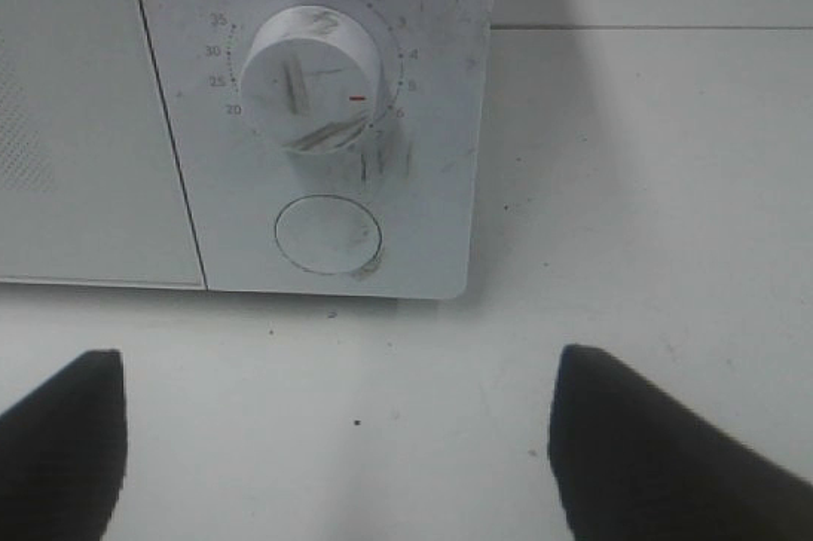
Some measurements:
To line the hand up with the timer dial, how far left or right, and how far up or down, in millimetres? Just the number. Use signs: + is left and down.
(+6, -35)
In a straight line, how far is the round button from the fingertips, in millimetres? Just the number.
129
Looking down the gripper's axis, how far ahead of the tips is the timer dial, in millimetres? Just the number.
90
